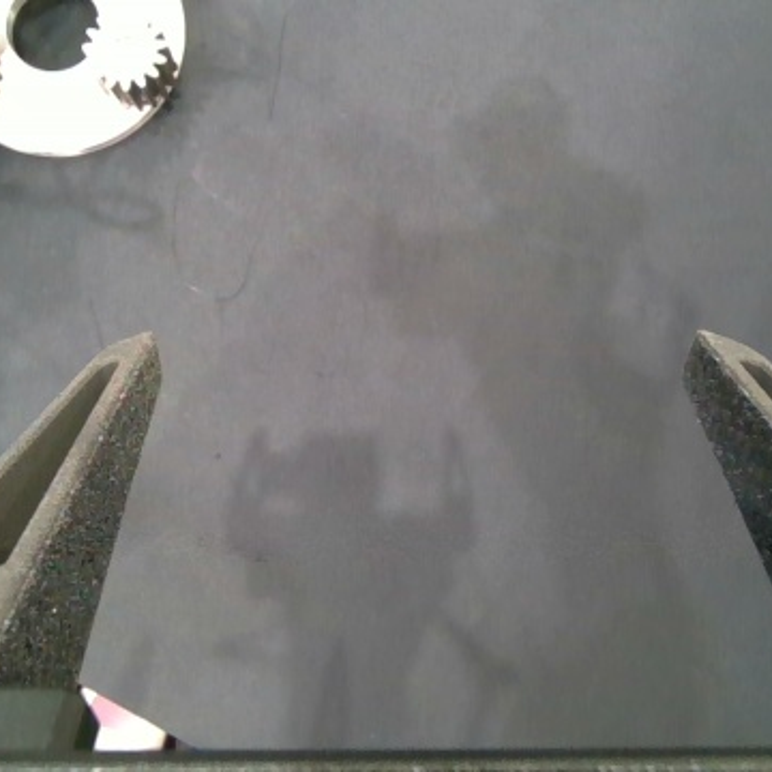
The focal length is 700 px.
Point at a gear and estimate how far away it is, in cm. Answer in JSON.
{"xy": [127, 52], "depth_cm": 35.4}
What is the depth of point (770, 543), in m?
0.099
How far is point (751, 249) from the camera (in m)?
0.390
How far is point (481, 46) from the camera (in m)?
0.390
